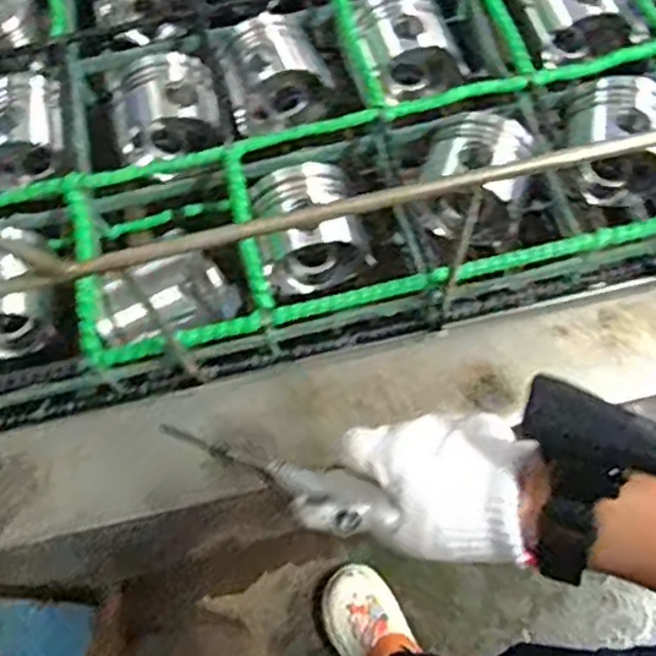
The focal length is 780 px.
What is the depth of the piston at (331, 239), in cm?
66.6
